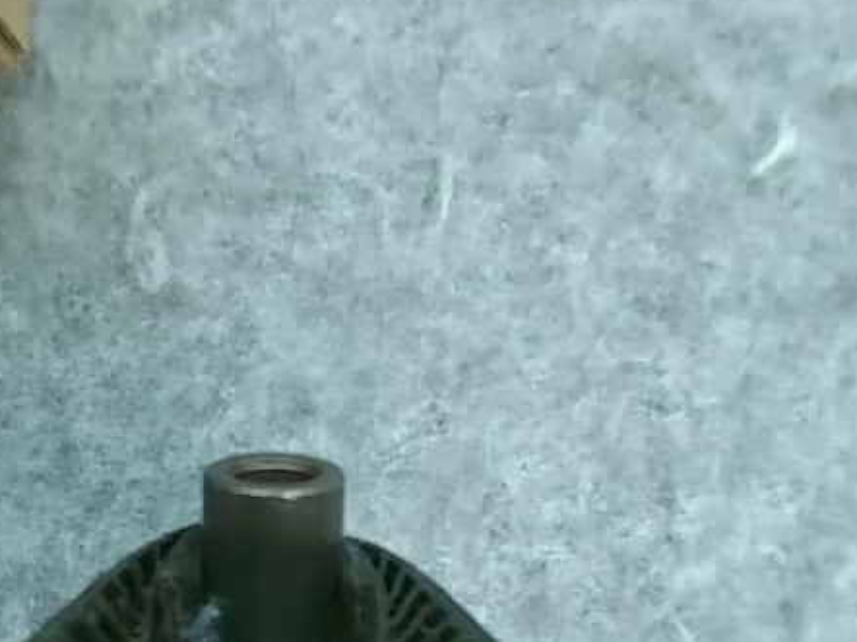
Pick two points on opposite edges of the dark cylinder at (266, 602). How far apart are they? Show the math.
Real size ≈ 1.6 cm
Opposite edges: (208, 600), (333, 605)
Apparent size = sqrt((333 - 208)^2 + (605 - 600)^2) = 125 px
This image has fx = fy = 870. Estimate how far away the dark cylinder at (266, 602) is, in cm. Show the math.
Distance = focal length * real size / apparent size = 870 * 1.6 / 125 = 11.1 cm
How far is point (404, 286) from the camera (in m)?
0.156
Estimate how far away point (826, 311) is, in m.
0.153
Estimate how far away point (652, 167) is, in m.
0.156
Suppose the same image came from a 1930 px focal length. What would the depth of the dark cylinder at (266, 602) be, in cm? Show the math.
Distance = focal length * real size / apparent size = 1930 * 1.6 / 125 = 24.7 cm
